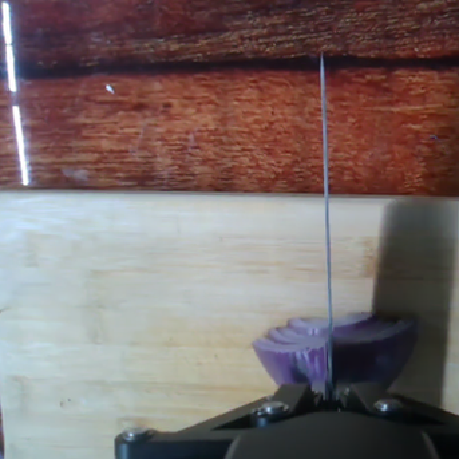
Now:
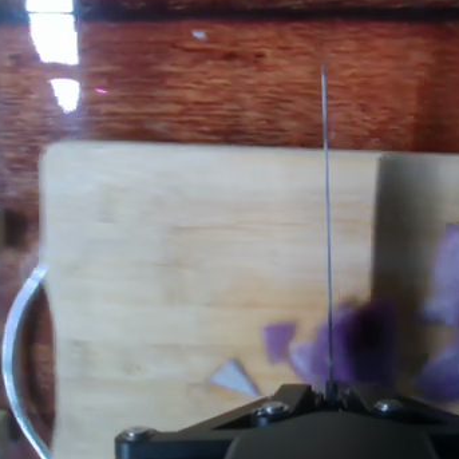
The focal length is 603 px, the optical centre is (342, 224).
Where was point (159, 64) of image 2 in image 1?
[75, 117]
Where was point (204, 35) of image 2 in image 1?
[113, 88]
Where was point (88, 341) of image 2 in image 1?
[24, 377]
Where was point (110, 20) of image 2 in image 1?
[27, 78]
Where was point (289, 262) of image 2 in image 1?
[201, 303]
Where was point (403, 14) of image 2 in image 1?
[299, 62]
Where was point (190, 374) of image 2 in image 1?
[117, 406]
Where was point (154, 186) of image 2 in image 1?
[72, 234]
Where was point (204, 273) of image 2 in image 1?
[122, 314]
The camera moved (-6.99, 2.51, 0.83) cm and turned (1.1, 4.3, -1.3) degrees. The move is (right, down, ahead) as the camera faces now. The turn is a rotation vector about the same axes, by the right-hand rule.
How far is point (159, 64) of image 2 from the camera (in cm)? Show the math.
In image 1: (75, 117)
Lens distortion: small
Without the rotation = (75, 117) rotated by (-1.1, -4.3, 1.3) degrees = (22, 118)
Shift in x = 22 - 159 = -137 px
Pixels from centre = 22 - 342 = -320 px
Depth = (focal length * move right - pixels from centre * move ahead) / shift = (603 * (-6.99) - (-320) * 0.83) / (-137) = (-4214.97 - (-265.6)) / (-137) = -3949.37 / (-137) = 28.8 cm
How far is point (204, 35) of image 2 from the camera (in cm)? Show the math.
In image 1: (113, 88)
Lens distortion: small
Without the rotation = (113, 88) rotated by (-1.1, -4.3, 1.3) degrees = (64, 90)
Shift in x = 64 - 204 = -140 px
Pixels from centre = 64 - 342 = -278 px
Depth = (focal length * move right - pixels from centre * move ahead) / shift = (603 * (-6.99) - (-278) * 0.83) / (-140) = (-4214.97 - (-230.74)) / (-140) = -3984.23 / (-140) = 28.5 cm
